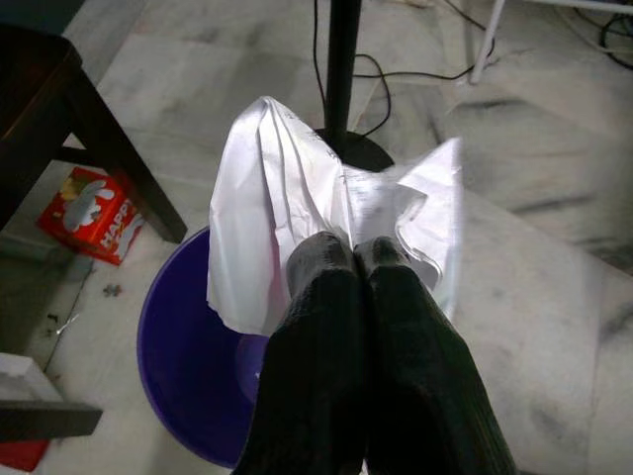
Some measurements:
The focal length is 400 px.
[request] dist the red carton at 94,212 to point 407,166, in cm? Leave out the unit.
[reply] 69.0
[request] Relative to the camera, is point 394,98 farther off than the red carton at 94,212? Write 1 for yes and 0 for no.
[reply] 1
[request] For my depth test, please say which of point 83,237 and point 550,153 is the farther object.
[reply] point 550,153
